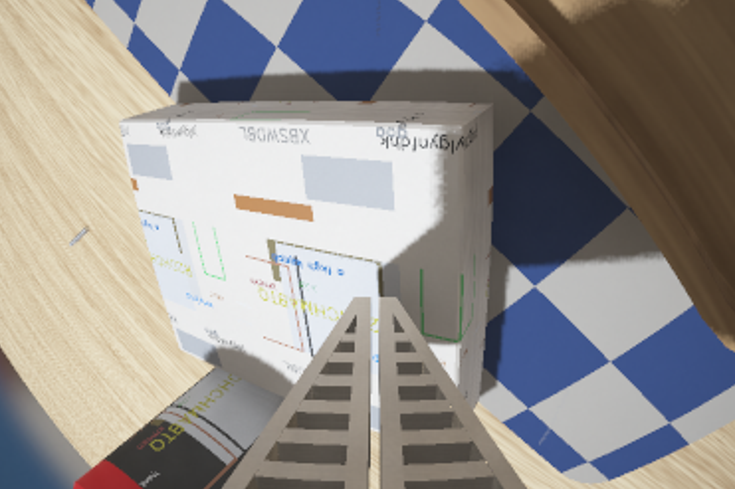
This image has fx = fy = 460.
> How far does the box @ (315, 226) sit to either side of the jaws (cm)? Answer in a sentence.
Lining my fingers up with the box @ (315, 226) takes a sideways move of 1.4 centimeters left.
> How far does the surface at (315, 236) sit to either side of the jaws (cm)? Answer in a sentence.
Lining my fingers up with the surface at (315, 236) takes a sideways move of 1.4 centimeters left.
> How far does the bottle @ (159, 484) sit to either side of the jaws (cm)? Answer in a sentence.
Lining my fingers up with the bottle @ (159, 484) takes a sideways move of 6.3 centimeters left.
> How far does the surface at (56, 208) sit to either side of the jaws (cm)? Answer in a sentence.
Lining my fingers up with the surface at (56, 208) takes a sideways move of 20.2 centimeters left.
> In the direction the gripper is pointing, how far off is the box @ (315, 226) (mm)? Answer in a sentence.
The axial distance from the jaws to the box @ (315, 226) is 13 millimeters.
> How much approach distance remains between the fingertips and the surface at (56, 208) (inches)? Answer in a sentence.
The axial distance from the jaws to the surface at (56, 208) is 5.7 inches.
